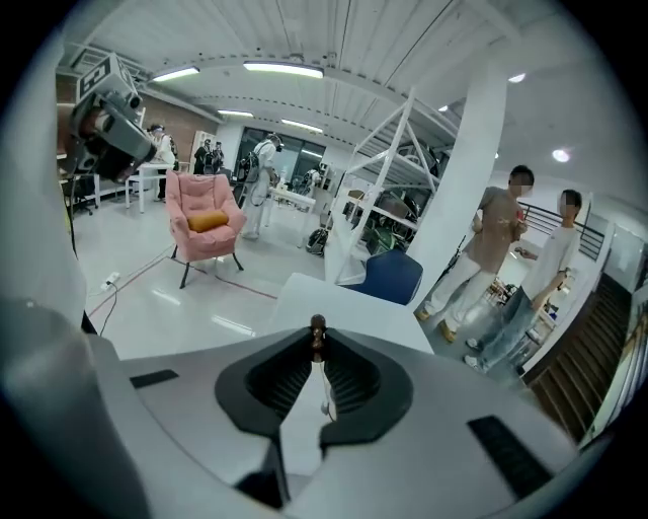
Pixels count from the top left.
(1) Can you tell me which is farther away, the spot at (330, 181) or the spot at (189, 219)?
Solution: The spot at (330, 181) is deeper.
(2) Can you tell me which is farther away, the spot at (455, 309) or the spot at (308, 186)?
Solution: The spot at (308, 186) is deeper.
(3) Can you tell me which is farther away, the spot at (249, 338) or the spot at (442, 342)?
Solution: The spot at (442, 342) is deeper.
